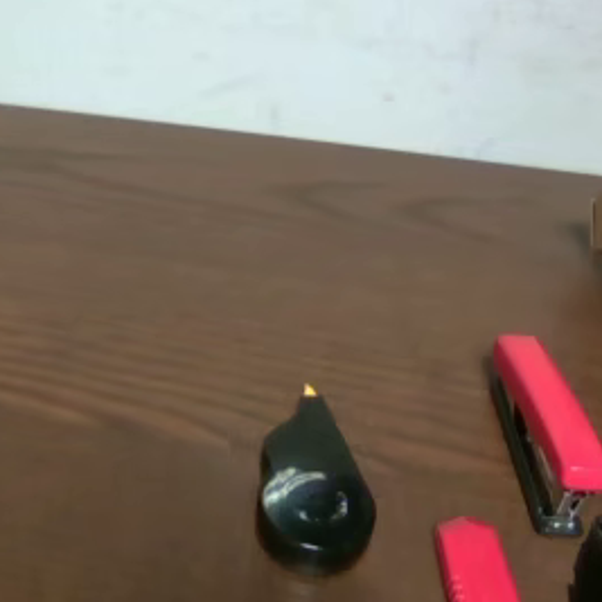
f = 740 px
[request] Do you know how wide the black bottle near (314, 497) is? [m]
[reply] approximately 0.04 metres
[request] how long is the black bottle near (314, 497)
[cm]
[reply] approximately 6 centimetres
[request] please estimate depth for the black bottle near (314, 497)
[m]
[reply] approximately 0.28 metres
